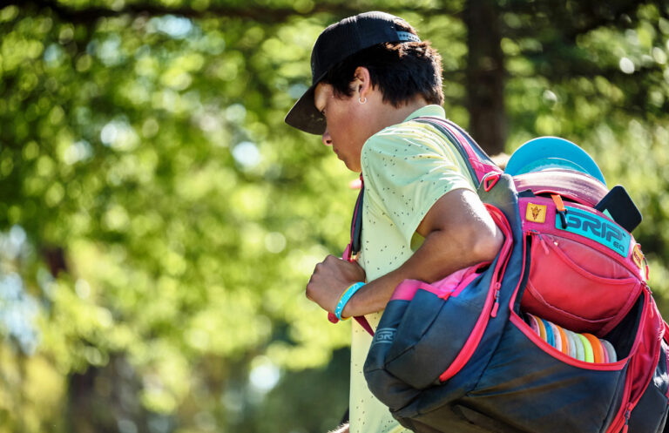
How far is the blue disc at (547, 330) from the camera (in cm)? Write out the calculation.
Opposite edges: (543, 320), (555, 347)
Actual size ≈ 4.5 cm
Size in the image = √((555 − 543)² + (347 − 320)²) = 30 px
Focal length ≈ 2570 px
Depth = focal length × actual size ÷ size in the image = 2570 × 4.5 ÷ 30 = 385.5 cm
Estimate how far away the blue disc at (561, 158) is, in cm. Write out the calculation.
Opposite edges: (504, 169), (604, 179)
Actual size ≈ 16.3 cm
Size in the image = √((604 − 504)² + (179 − 169)²) = 100 px
Depth = focal length × actual size ÷ size in the image = 2570 × 16.3 ÷ 100 = 418.9 cm
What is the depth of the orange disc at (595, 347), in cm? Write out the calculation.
Opposite edges: (588, 333), (602, 363)
Actual size ≈ 4.8 cm
Size in the image = √((602 − 588)² + (363 − 333)²) = 33 px
Depth = focal length × actual size ÷ size in the image = 2570 × 4.8 ÷ 33 = 373.8 cm
